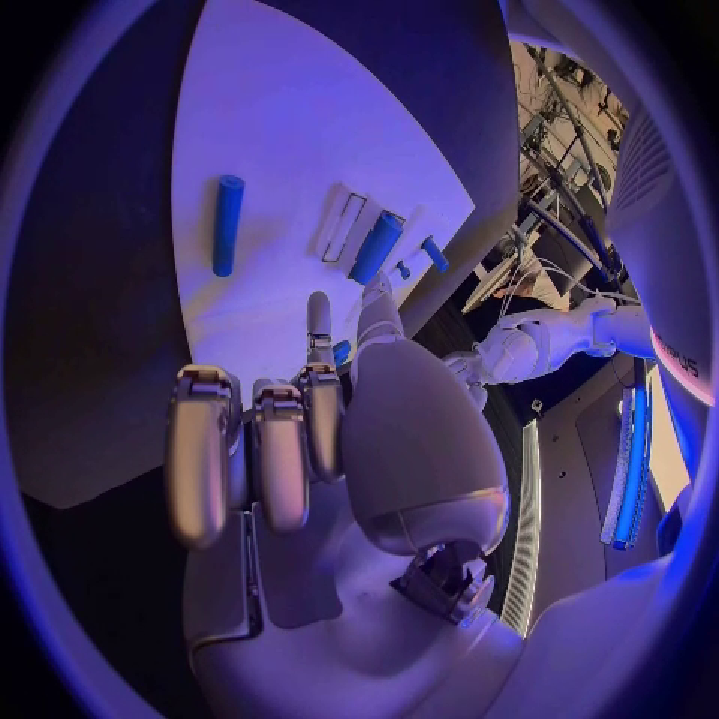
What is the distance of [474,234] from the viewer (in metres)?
0.371

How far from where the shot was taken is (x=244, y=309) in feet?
0.531

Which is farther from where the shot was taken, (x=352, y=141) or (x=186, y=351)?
(x=186, y=351)

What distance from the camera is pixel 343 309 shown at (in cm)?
28.3

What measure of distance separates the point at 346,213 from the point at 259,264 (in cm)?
7.4

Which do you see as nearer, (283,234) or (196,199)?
(196,199)

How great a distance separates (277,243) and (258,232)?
19mm

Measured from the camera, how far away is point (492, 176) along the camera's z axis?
22.7 centimetres

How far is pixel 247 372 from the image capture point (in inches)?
9.27

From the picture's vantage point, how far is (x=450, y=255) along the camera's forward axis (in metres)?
0.382

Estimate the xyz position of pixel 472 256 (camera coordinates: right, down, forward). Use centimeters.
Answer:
(33.9, -23.5, 49.3)

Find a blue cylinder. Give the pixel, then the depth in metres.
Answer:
[228,222], 0.087 metres

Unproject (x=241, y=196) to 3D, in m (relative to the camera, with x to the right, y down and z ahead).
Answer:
(-0.059, -0.068, 0.083)

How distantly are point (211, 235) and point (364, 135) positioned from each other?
114 millimetres

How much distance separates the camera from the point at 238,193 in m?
0.080

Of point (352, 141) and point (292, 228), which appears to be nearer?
point (352, 141)

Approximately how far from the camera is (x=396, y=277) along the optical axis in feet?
0.952

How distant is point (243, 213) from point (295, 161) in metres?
0.042
